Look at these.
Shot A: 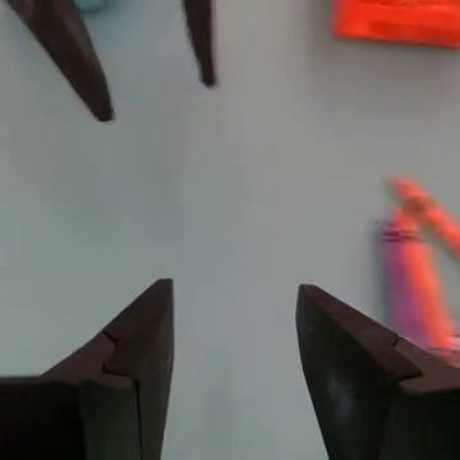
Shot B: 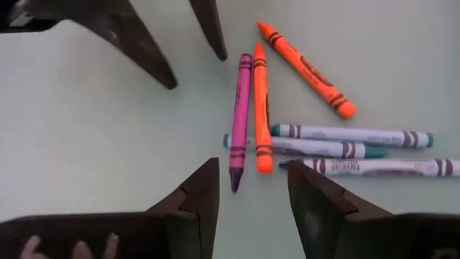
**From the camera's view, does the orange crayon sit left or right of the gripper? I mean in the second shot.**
right

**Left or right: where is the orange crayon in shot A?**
right

